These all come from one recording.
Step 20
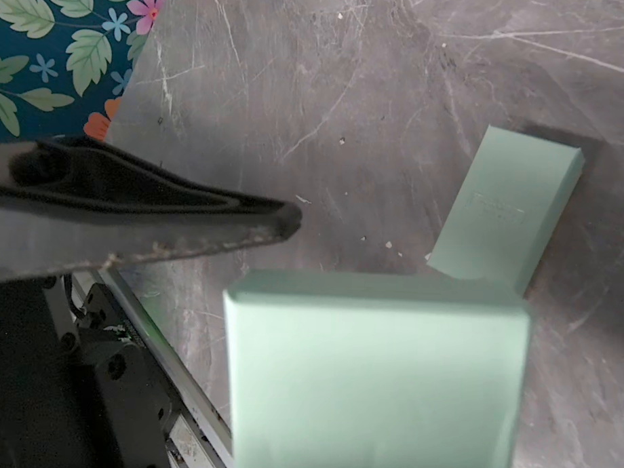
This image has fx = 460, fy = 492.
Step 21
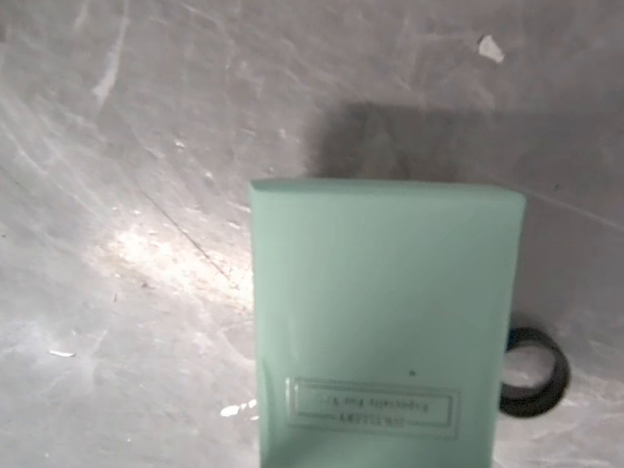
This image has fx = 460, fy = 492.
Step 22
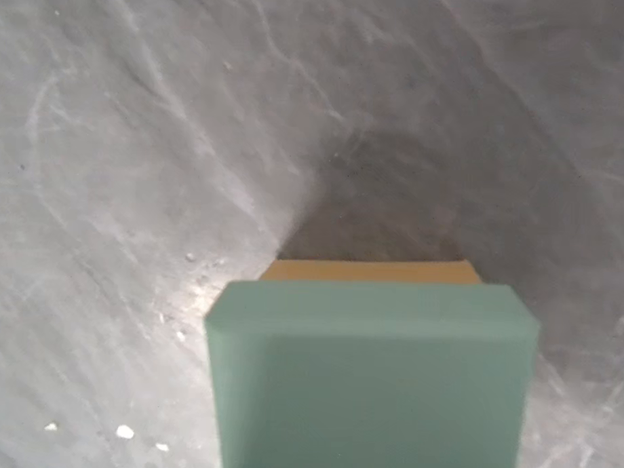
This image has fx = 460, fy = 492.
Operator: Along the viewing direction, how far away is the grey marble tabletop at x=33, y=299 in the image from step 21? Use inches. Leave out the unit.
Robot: 5.4
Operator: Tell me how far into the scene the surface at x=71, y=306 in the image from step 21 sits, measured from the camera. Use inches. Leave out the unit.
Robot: 5.3
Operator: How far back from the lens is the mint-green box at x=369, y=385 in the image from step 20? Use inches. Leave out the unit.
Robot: 3.0
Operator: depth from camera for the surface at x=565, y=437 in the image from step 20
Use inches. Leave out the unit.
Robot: 8.2
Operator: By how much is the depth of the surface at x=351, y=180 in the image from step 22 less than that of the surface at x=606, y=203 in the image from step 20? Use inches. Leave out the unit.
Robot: 4.6
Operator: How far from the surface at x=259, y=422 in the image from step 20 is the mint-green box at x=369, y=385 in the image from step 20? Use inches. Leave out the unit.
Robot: 0.8
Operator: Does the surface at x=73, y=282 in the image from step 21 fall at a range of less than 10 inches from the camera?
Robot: Yes.
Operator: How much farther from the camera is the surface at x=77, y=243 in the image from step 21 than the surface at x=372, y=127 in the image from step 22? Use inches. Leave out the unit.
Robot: 1.0
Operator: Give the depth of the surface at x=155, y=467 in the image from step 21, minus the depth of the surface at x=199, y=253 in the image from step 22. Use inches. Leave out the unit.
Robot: 1.2
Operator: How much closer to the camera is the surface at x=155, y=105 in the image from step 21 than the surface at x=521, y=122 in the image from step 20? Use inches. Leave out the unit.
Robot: 5.9
